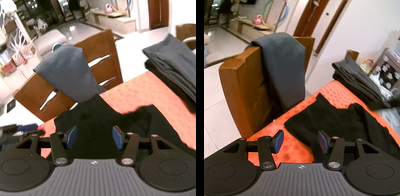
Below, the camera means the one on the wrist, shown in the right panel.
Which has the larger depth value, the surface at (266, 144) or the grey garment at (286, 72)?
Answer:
The grey garment at (286, 72)
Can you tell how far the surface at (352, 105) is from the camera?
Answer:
36.2 centimeters
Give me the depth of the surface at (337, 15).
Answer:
246.4 centimeters
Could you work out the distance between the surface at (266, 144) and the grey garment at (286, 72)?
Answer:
22.7 centimeters
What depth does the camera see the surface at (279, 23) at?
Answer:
224.4 centimeters
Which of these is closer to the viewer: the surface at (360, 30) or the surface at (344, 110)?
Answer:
The surface at (344, 110)
